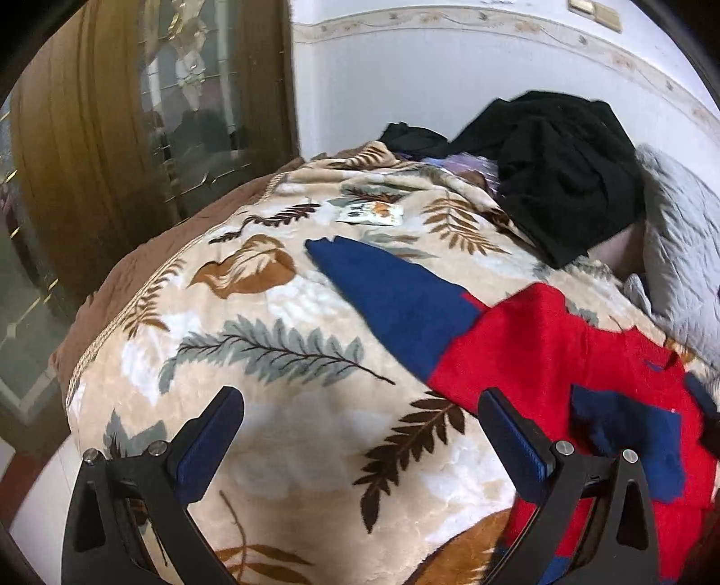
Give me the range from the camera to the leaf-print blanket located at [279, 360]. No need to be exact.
9 inches

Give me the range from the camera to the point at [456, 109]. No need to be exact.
25 inches

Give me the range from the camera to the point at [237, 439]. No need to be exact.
7 inches

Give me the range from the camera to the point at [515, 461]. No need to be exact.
3 inches

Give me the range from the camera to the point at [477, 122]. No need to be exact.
21 inches

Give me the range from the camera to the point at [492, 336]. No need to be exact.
9 inches

